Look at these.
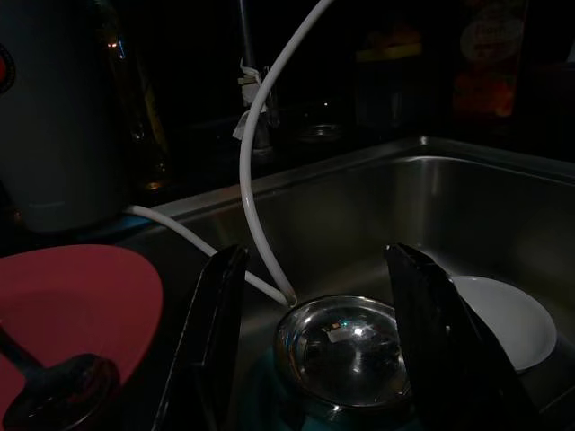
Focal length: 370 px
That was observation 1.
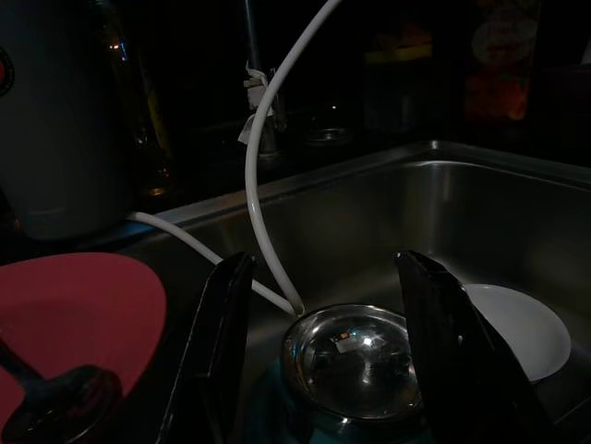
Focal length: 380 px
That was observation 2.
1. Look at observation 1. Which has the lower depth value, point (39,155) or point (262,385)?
Point (39,155) is closer.
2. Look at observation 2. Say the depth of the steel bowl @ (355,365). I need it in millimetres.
Roughly 401 mm from the viewpoint.
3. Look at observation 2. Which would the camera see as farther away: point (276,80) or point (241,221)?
Point (241,221) is the farther one.
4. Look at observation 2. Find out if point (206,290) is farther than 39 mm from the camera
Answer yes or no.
Yes
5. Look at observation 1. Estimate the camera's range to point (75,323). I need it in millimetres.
Close to 226 mm.
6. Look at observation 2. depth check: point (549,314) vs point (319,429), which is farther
Point (549,314), by depth.
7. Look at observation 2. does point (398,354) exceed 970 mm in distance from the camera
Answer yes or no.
No
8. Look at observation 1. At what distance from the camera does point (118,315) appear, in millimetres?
I'd estimate 215 mm.
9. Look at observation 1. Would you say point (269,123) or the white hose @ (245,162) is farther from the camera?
Point (269,123), I'd say.
